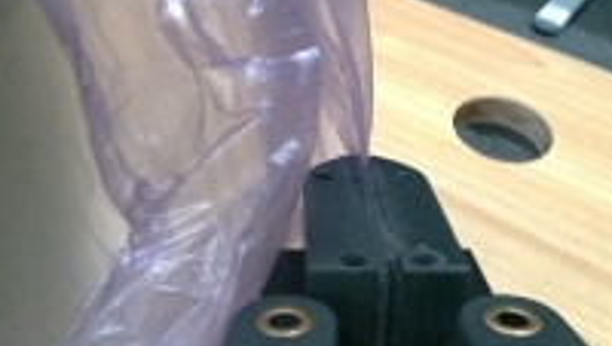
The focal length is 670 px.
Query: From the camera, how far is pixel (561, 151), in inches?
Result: I'd say 12.8 inches.
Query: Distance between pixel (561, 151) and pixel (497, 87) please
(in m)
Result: It's about 0.053 metres.
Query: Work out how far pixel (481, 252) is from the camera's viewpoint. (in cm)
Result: Around 27.7 centimetres.
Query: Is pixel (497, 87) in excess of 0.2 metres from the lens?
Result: yes
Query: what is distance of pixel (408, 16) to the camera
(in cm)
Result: That's 40.2 centimetres.
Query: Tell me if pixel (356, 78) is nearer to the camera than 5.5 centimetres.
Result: no
